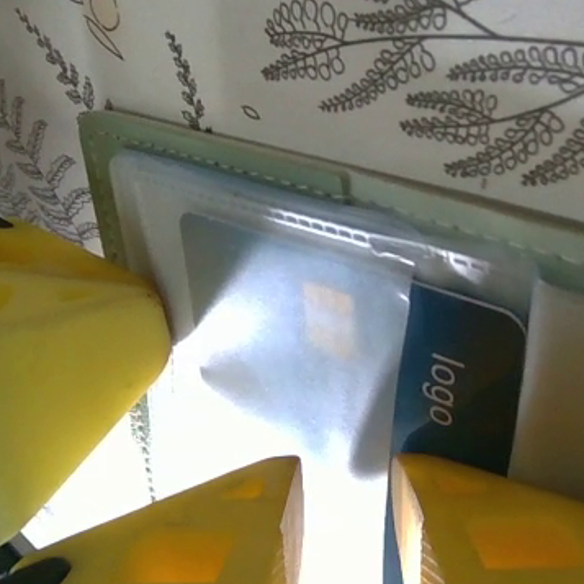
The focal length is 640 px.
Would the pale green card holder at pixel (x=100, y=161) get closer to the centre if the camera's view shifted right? no
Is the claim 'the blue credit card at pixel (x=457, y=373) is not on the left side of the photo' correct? yes
